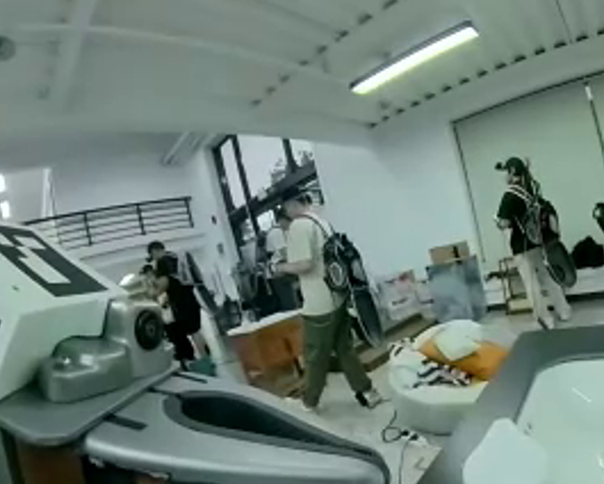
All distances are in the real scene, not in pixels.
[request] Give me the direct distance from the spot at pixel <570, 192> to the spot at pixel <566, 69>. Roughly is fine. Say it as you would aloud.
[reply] one hundred fifty-one centimetres
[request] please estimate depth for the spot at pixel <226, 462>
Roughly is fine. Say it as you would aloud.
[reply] ten centimetres
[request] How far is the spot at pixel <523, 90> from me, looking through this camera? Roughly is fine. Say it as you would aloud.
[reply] three hundred sixty-four centimetres
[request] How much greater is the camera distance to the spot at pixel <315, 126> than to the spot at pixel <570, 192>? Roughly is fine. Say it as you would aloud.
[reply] one hundred twenty-six centimetres
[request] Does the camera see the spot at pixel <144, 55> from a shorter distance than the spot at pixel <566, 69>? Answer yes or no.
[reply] yes
